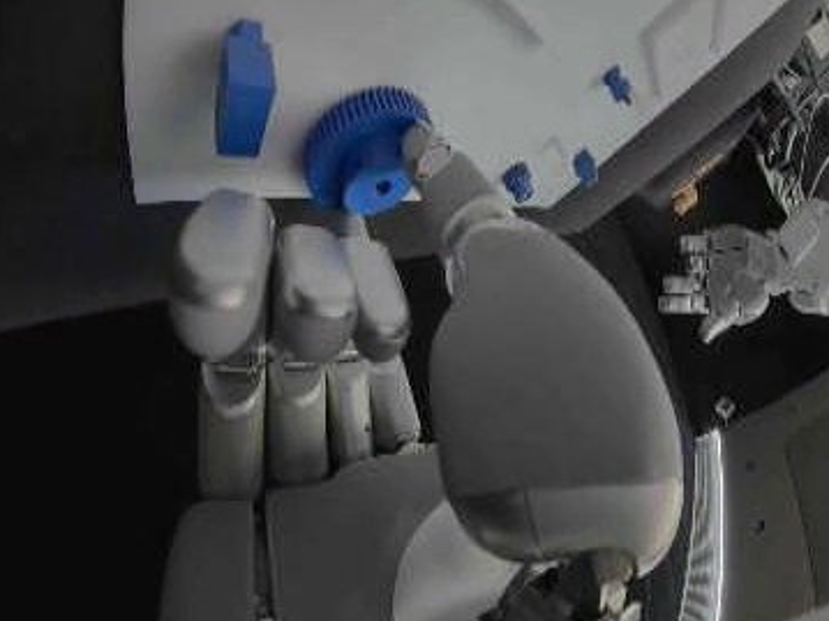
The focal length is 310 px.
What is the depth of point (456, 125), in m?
0.156
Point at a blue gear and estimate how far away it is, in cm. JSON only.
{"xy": [363, 148], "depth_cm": 12.0}
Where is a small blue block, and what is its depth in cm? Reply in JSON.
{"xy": [245, 86], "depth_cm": 6.0}
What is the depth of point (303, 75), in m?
0.094
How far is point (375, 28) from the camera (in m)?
0.092
